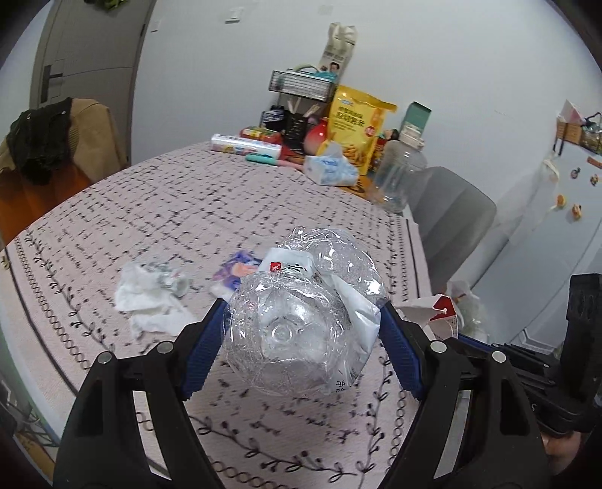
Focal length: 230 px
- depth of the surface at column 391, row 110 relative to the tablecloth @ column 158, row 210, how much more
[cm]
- Close to 27.2 centimeters.
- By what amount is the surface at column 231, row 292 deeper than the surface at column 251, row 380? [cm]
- 13.6 centimeters more distance.
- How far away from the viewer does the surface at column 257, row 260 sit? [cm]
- I'd say 28.7 centimeters.
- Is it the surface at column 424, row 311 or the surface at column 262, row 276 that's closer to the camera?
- The closer one is the surface at column 262, row 276.
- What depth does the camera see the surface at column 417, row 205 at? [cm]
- It's roughly 88.9 centimeters from the lens.
